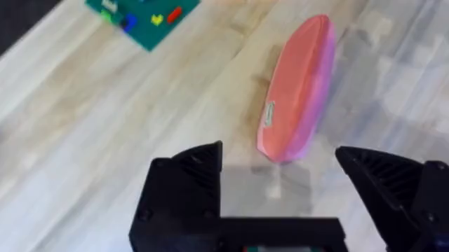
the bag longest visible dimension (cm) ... 22.6
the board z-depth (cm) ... 44.5
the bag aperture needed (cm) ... 8.0
